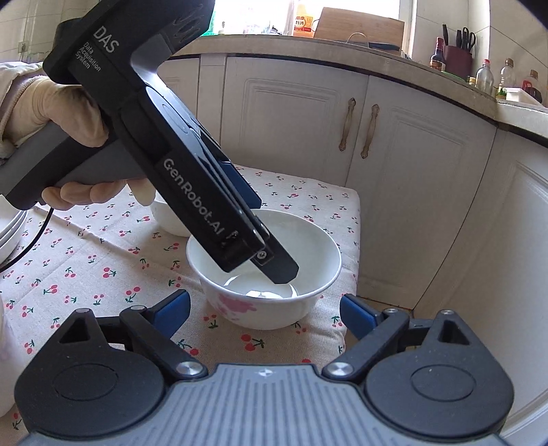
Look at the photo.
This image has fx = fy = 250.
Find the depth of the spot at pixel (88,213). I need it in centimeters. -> 29.4
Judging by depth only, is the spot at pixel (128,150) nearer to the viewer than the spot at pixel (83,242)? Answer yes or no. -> yes
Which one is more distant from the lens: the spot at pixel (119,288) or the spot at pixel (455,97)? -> spot at pixel (455,97)
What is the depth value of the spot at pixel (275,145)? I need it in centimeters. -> 66.9
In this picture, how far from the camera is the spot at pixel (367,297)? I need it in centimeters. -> 82.9
